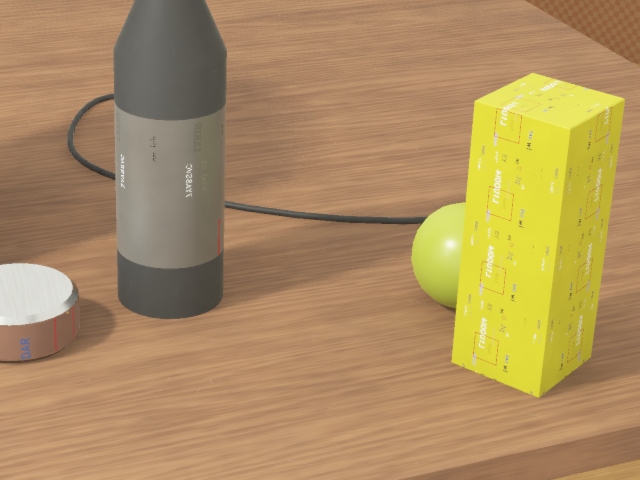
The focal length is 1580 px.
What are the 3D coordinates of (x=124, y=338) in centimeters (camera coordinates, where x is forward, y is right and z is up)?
(108.4, -13.4, -6.8)

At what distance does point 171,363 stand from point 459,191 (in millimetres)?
368

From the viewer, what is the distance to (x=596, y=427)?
1007 mm

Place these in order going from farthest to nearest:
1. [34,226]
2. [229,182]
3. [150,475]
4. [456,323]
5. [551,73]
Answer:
[551,73]
[229,182]
[34,226]
[456,323]
[150,475]

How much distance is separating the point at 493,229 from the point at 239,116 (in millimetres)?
497

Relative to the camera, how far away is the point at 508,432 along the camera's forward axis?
0.997 m

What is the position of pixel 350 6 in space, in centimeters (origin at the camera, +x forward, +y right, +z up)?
(177.2, 3.4, 26.2)

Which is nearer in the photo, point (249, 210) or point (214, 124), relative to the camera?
point (214, 124)

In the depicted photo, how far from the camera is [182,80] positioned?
1035 millimetres

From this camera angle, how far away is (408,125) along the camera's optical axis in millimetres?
1458

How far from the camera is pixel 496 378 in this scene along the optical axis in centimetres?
105.2

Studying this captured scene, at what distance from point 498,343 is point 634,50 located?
3587mm

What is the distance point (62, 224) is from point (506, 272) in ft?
1.290

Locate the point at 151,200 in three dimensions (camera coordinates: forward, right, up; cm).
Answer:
(107.2, -11.4, 2.7)

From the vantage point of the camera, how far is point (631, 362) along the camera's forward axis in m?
1.083

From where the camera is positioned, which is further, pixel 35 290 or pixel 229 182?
pixel 229 182

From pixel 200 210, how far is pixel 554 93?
0.254 meters

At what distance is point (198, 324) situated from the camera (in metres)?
1.106

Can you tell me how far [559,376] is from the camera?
3.451ft

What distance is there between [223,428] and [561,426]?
21.5 centimetres

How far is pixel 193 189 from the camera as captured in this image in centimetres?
107.2

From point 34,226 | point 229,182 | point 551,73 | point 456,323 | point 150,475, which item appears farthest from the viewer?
point 551,73

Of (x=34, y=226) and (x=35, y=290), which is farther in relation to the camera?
(x=34, y=226)
